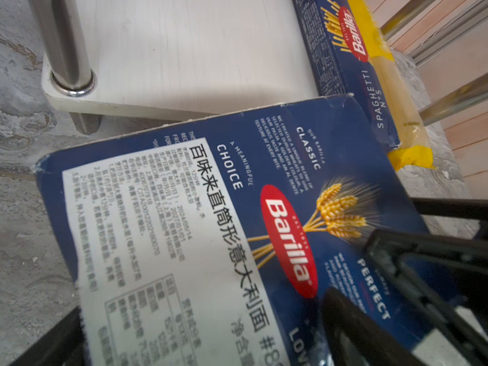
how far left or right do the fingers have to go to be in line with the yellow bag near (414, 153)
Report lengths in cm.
About 25.4 cm to the right, I think.

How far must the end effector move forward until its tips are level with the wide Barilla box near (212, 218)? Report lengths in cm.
1.6 cm or so.

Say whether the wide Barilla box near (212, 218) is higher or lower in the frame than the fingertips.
The wide Barilla box near (212, 218) is higher in the frame.

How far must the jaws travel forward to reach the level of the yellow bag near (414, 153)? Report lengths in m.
Roughly 0.191 m.

